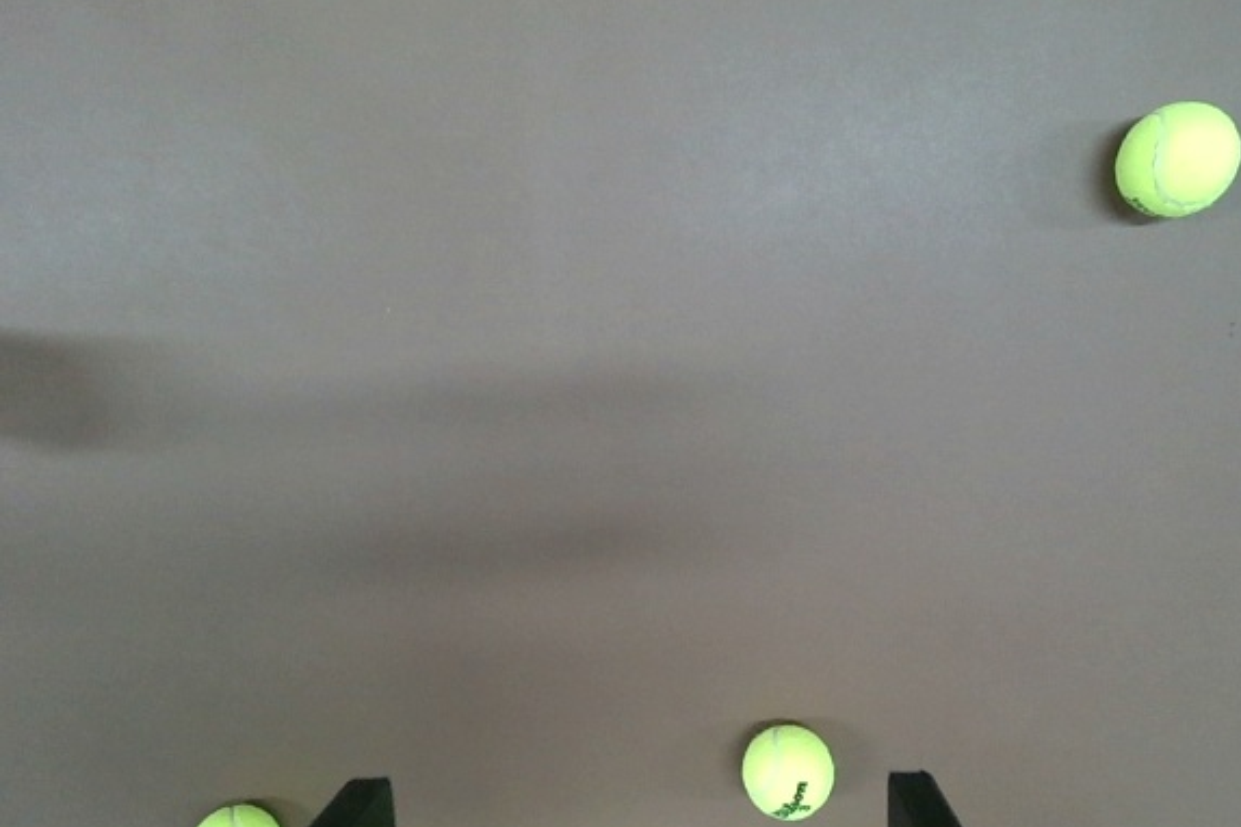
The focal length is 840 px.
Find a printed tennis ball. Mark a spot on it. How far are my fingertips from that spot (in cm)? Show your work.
Where the fingertips would meet: at (643, 786), depth: about 16.4 cm
Printed tennis ball: at (1181, 154), depth: about 48.3 cm
Ahead = object depth - fingertip depth = 48.3 - 16.4 = 31.9 cm
Right of the fingertips: about 29.2 cm
Down from the fingertips: about -25.0 cm
Distance = sqrt(ahead^2 + right^2 + down^2) = sqrt(31.9^2 + 29.2^2 + (-25.0)^2) = 50.0 cm
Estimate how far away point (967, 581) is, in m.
0.618
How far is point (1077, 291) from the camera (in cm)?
56.2
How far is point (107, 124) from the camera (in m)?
0.552
